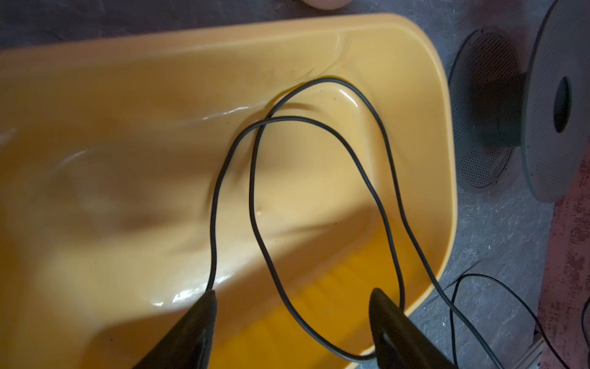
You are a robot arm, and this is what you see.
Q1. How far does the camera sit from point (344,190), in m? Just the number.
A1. 0.179

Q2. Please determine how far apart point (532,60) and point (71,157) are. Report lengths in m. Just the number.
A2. 0.334

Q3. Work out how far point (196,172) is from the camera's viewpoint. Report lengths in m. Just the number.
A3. 0.127

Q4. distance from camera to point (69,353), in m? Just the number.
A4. 0.107

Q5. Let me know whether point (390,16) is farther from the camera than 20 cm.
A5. no

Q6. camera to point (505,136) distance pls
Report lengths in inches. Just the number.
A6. 10.0

